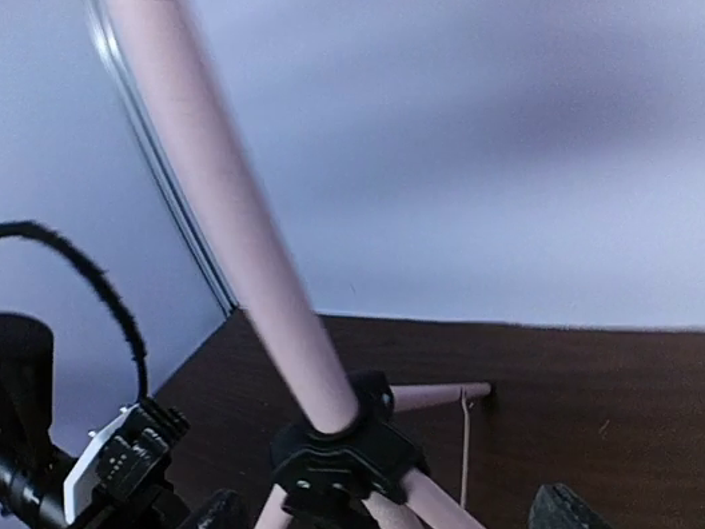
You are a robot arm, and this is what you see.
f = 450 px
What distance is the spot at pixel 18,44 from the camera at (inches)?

20.2

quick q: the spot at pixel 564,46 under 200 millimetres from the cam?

no

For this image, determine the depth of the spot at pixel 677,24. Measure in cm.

28.4

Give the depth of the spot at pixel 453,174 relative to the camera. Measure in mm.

489

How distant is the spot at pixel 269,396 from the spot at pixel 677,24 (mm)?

629

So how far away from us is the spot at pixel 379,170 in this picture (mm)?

538

